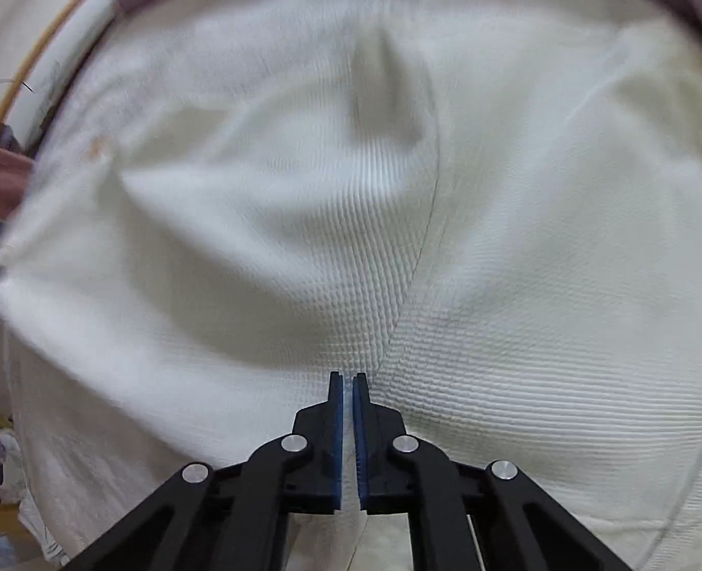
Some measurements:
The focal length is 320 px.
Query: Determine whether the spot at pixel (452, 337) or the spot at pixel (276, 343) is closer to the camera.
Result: the spot at pixel (452, 337)
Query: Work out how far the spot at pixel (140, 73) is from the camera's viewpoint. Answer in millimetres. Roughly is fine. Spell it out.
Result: one hundred ninety-six millimetres
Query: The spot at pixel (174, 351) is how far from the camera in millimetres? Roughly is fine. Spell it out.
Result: one hundred forty-eight millimetres
